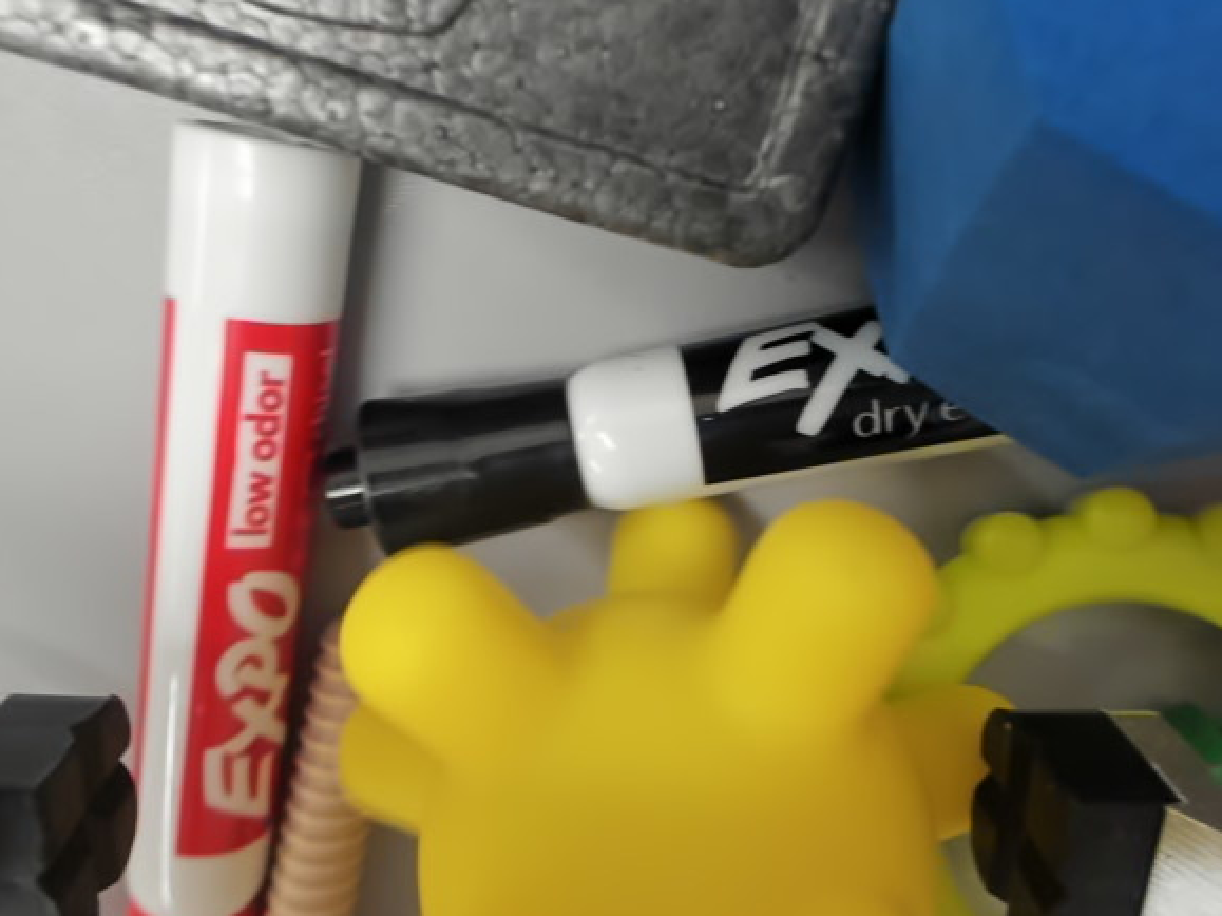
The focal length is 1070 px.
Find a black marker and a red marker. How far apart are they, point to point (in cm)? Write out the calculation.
Black marker: pixel (659, 425), depth ≈ 11.1 cm
Red marker: pixel (260, 203), depth ≈ 10.4 cm
Gap across the image ≈ 4.5 cm
Depth gap = 11.1 − 10.4 = 0.7 cm
Straight-line distance = √(gap across the image² + depth gap²) = √(4.5² + 0.7²) = 4.6 cm
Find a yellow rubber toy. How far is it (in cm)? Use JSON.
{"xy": [667, 769], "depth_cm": 8.6}
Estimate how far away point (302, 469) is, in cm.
11.7
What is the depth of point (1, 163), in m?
0.12
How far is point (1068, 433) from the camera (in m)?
0.09
